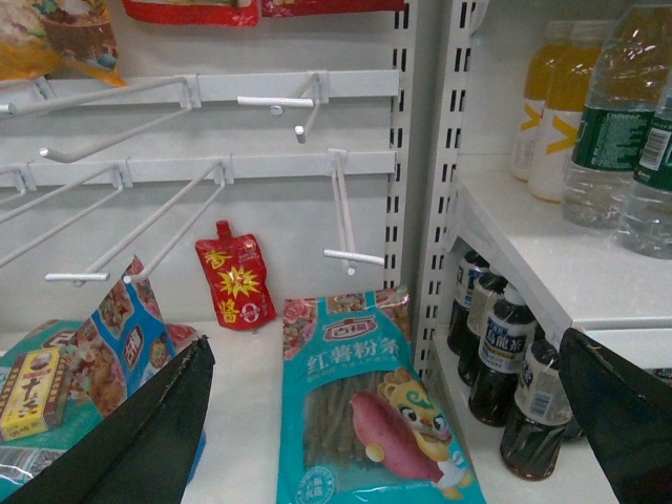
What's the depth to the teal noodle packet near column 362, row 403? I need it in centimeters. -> roughly 48.0 cm
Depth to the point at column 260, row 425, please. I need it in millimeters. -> roughly 512 mm
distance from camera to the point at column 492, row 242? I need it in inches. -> roughly 17.5 in
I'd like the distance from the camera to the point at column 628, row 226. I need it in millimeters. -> roughly 378 mm
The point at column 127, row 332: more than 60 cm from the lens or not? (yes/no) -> no
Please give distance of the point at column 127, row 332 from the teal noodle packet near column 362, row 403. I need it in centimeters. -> roughly 25.7 cm
